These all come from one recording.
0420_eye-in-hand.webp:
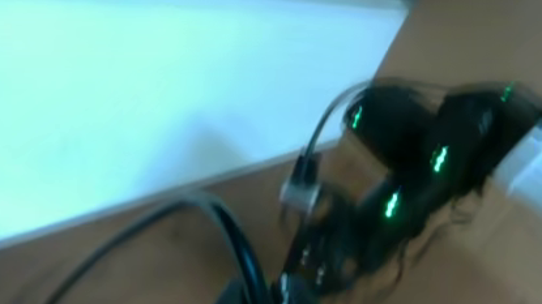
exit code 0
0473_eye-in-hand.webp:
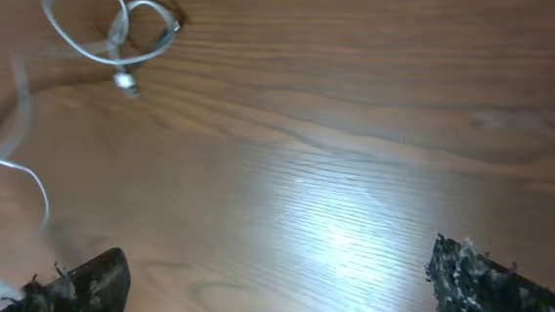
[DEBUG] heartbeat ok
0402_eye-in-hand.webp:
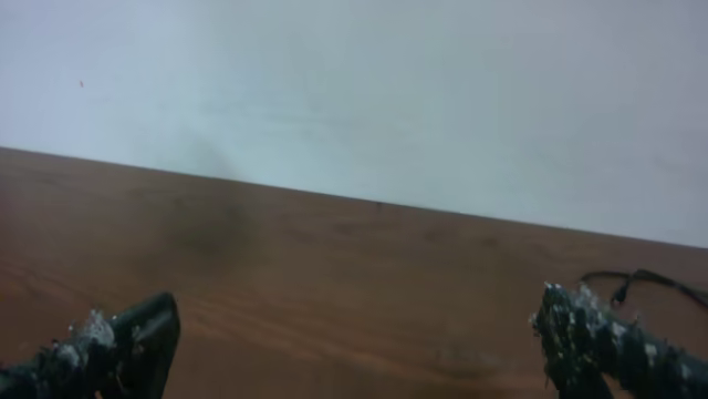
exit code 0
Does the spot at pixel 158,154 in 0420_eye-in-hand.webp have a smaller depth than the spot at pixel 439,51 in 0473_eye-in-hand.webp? no
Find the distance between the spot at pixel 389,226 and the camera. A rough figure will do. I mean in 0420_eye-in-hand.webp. ~381 millimeters
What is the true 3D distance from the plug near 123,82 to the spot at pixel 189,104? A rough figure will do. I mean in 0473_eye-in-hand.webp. ~94 millimeters
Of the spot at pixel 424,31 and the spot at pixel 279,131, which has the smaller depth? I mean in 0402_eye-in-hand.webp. the spot at pixel 424,31
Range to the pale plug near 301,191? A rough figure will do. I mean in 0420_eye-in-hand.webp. ~430 millimeters
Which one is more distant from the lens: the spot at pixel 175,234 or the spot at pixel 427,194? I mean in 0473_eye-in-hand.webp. the spot at pixel 175,234
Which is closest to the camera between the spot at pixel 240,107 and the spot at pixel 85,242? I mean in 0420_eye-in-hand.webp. the spot at pixel 85,242
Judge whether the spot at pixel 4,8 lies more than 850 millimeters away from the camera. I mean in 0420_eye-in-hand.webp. no
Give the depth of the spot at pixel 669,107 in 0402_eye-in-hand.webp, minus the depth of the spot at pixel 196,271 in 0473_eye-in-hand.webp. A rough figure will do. 95 millimeters
